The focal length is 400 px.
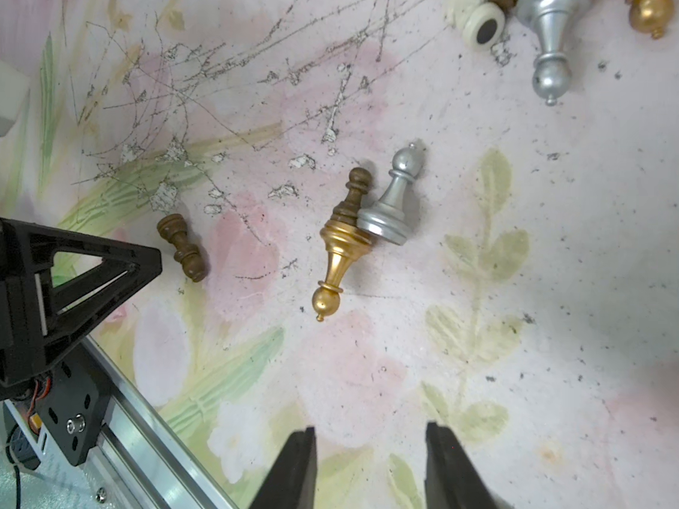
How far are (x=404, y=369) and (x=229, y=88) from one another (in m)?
0.183

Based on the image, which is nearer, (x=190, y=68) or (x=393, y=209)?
(x=393, y=209)

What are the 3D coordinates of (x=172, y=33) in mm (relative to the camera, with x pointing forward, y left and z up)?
(272, 113, 141)

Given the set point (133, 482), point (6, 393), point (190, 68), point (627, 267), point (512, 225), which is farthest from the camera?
point (133, 482)

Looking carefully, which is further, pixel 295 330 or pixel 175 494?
pixel 175 494

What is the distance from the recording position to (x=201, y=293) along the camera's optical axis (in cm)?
26.3

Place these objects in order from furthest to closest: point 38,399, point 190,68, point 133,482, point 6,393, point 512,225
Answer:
1. point 38,399
2. point 133,482
3. point 190,68
4. point 6,393
5. point 512,225

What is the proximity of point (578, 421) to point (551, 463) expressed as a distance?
0.020 m

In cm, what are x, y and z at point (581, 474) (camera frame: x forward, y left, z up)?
(15.3, -9.2, -7.7)

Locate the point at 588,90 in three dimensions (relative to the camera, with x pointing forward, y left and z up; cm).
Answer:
(14.3, -9.5, 5.8)

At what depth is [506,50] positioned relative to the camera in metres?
0.159

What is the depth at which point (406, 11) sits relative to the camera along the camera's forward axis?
18.1cm

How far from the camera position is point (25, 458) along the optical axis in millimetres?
374

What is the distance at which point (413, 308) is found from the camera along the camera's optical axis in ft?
0.613

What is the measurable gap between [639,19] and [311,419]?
0.216 m

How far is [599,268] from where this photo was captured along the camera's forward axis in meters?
0.146

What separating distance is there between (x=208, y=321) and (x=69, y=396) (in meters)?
0.153

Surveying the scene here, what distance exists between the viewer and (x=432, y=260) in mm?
181

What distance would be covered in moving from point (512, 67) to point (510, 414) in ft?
0.437

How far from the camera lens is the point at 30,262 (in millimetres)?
191

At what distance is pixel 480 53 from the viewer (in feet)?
0.539

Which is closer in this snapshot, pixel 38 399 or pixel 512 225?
pixel 512 225

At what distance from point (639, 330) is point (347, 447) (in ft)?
0.458
